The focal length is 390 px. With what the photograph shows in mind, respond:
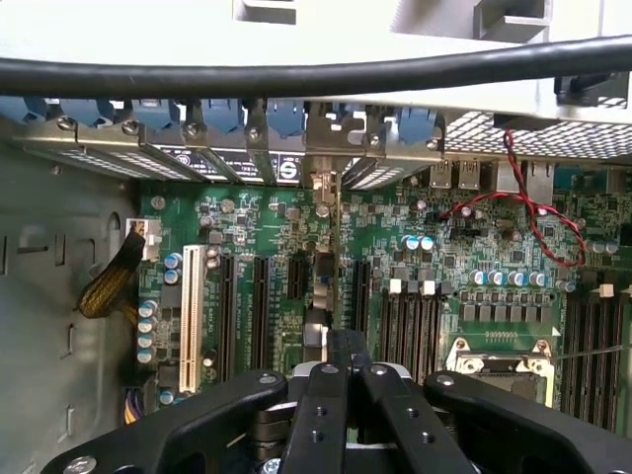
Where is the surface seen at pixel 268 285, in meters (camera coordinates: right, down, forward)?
(-0.029, 0.027, 0.238)

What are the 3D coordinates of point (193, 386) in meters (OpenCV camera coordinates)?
(-0.072, 0.086, 0.229)

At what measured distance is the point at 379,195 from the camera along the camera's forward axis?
9.68 inches

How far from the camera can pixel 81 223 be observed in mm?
186

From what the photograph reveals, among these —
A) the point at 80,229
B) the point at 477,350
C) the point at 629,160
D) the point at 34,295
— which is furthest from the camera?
the point at 477,350

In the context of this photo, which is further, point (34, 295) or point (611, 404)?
point (611, 404)

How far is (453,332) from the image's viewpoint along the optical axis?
0.25m

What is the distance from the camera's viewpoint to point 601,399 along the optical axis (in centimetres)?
25.8

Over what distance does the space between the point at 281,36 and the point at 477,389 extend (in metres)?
0.10

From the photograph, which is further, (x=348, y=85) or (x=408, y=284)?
(x=408, y=284)

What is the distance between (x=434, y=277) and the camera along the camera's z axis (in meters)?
0.24

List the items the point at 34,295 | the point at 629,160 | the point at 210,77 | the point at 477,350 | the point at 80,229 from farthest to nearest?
the point at 477,350 > the point at 629,160 > the point at 80,229 > the point at 34,295 > the point at 210,77

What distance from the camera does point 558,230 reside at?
9.99 inches

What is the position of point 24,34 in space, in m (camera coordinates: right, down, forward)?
(-0.063, -0.045, 0.084)

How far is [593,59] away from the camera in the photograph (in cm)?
8.0

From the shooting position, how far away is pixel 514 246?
25.2 centimetres

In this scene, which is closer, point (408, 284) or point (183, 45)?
point (183, 45)

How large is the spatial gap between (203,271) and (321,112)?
14.1cm

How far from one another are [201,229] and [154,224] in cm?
2.7

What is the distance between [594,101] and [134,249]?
0.604 ft

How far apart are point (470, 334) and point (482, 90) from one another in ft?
0.64

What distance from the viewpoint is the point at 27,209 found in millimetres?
145

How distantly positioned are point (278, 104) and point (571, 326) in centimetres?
24.5
